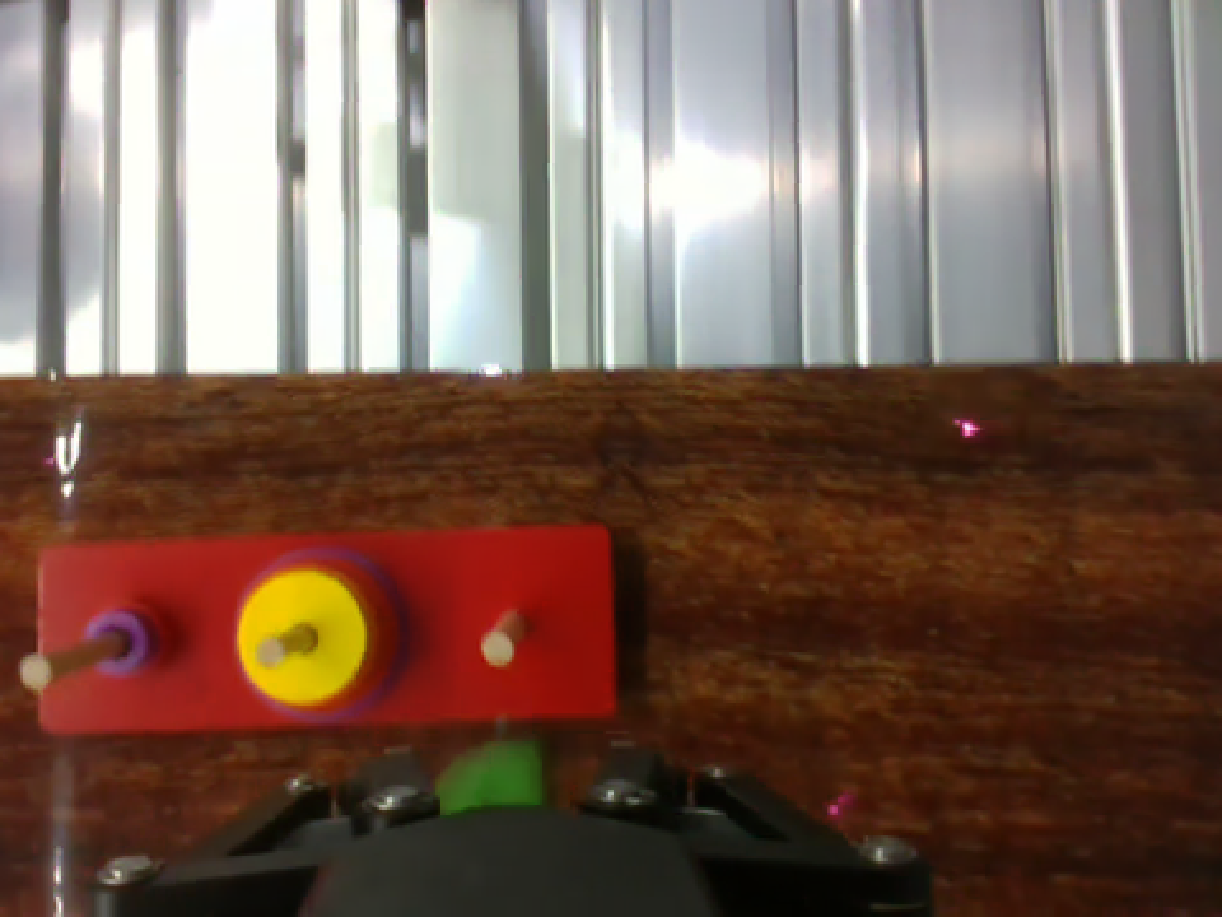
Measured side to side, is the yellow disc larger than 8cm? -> no
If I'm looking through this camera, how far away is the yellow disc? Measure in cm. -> It's 32.0cm away.
